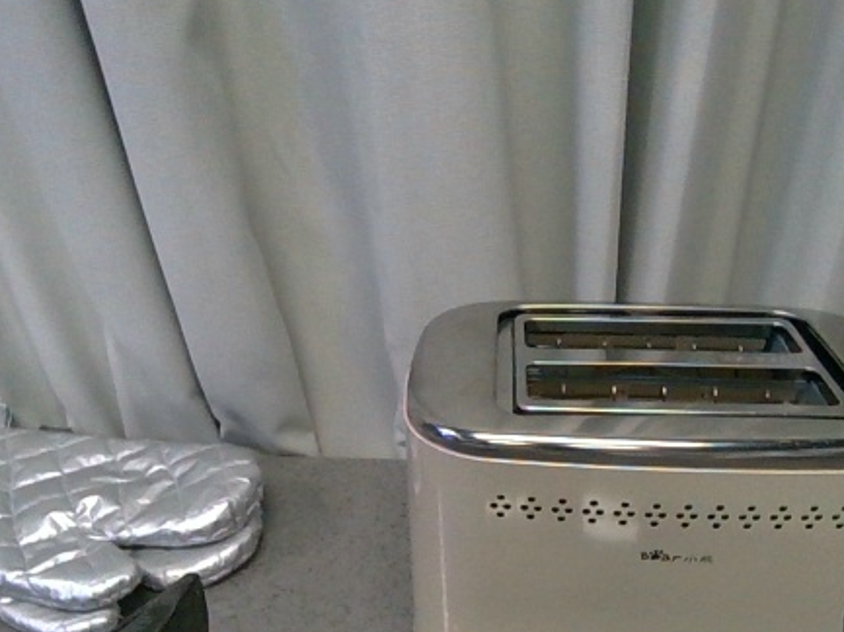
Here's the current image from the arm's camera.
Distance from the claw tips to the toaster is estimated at 23.8 cm.
